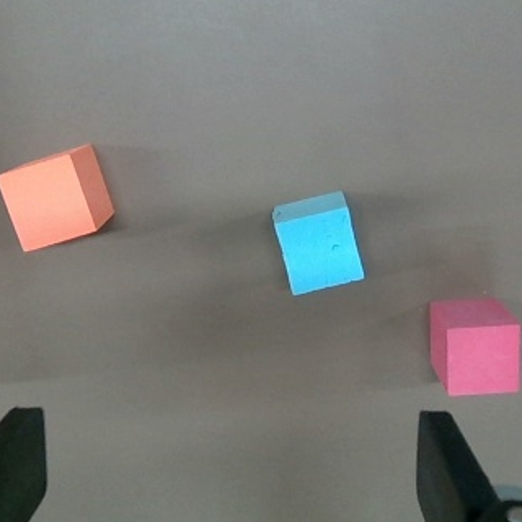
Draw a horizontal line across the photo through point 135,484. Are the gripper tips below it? No.
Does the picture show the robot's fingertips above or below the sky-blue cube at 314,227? In the picture, the robot's fingertips are below the sky-blue cube at 314,227.
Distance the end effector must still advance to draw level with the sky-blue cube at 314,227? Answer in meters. 0.32 meters from the fingertips.
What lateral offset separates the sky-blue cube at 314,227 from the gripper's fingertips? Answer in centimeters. 4 centimeters right, approximately.
